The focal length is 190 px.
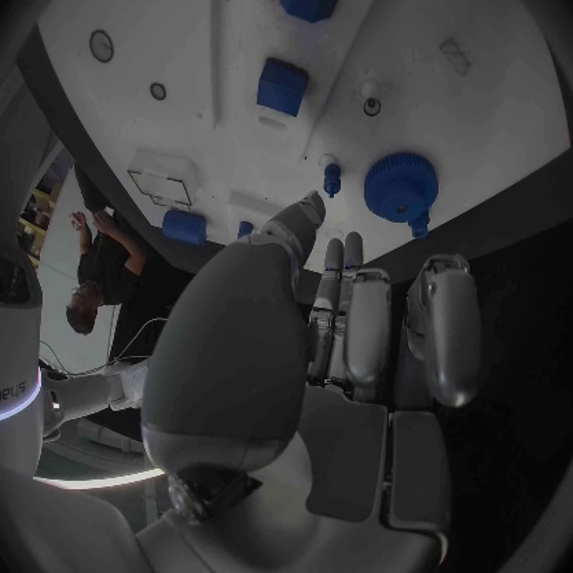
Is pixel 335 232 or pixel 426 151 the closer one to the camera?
pixel 426 151

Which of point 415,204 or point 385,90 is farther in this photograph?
point 415,204

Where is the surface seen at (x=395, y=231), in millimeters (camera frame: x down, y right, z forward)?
(-50, 127, 194)

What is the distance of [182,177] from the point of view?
0.488 ft

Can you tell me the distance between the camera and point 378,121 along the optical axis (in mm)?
92

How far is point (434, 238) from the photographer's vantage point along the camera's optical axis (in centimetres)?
18.4

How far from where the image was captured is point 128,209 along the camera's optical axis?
283 millimetres

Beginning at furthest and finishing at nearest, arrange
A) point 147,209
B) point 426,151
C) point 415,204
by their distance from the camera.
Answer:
point 147,209 → point 415,204 → point 426,151

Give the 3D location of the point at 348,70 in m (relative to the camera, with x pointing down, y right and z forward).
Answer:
(-0.091, 0.032, 0.070)

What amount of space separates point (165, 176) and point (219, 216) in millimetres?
105

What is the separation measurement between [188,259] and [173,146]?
1.428ft

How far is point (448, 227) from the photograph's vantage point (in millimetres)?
158

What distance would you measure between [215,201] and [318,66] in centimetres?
18.0

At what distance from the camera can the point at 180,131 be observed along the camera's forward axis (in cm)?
12.0

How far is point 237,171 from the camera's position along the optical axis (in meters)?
0.160

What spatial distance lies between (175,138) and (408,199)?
0.642 ft

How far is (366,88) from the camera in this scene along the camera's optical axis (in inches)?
2.85

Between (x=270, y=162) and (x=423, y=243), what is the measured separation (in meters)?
0.204

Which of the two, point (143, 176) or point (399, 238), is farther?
point (399, 238)

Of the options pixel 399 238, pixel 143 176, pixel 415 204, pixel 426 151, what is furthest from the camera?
pixel 399 238

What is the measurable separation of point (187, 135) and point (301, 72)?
10.6 centimetres

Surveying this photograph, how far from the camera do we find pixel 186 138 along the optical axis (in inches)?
5.01

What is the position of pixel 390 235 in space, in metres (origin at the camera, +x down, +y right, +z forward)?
(-0.048, 0.126, 0.204)
